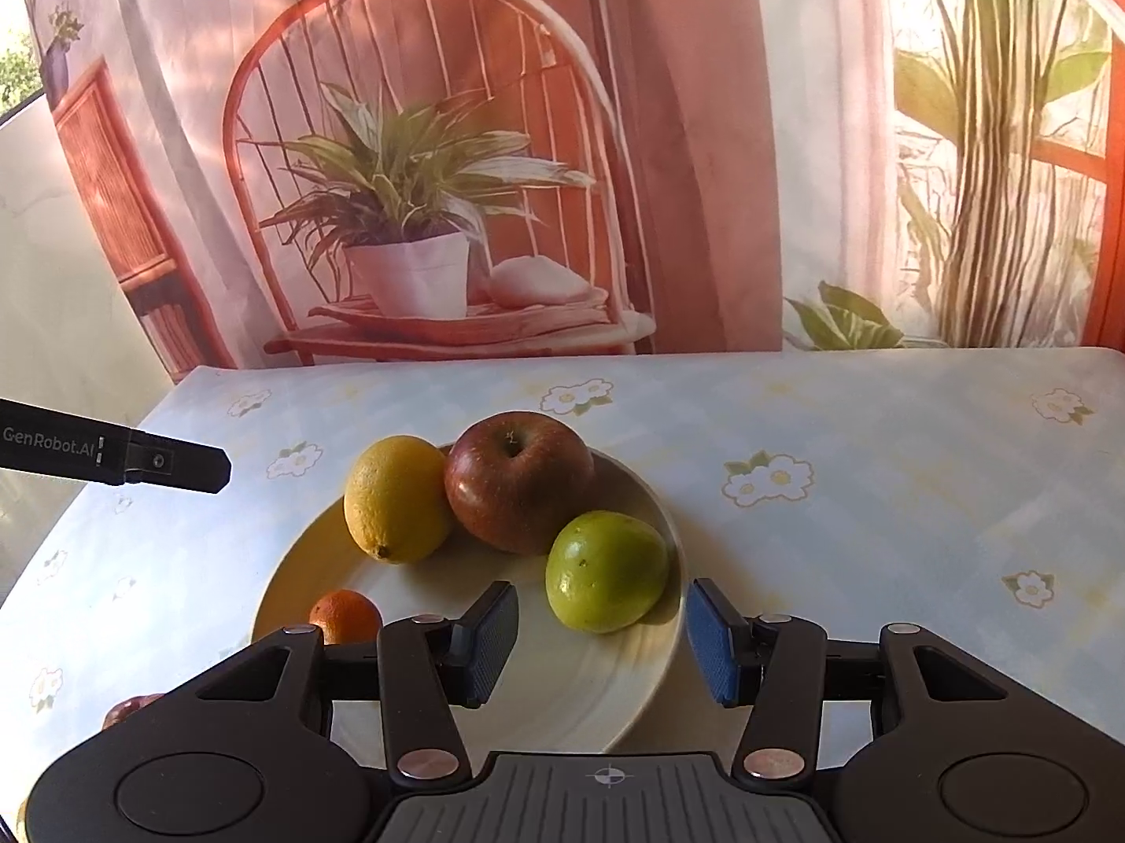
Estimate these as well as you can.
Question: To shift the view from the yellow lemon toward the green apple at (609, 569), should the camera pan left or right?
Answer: right

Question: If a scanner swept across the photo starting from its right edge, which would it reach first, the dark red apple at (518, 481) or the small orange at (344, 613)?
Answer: the dark red apple

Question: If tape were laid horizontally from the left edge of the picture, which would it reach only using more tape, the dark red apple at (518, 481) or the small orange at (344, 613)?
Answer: the dark red apple

